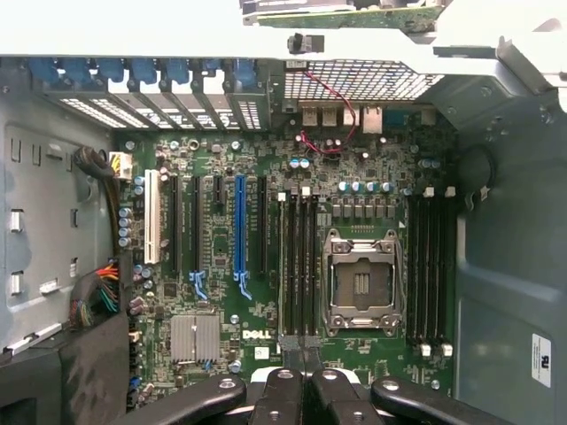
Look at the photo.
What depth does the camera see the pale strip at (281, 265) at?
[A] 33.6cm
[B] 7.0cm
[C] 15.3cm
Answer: A
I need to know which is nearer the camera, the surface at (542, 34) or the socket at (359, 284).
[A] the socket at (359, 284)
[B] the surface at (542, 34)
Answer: B
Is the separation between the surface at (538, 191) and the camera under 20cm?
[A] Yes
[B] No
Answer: B
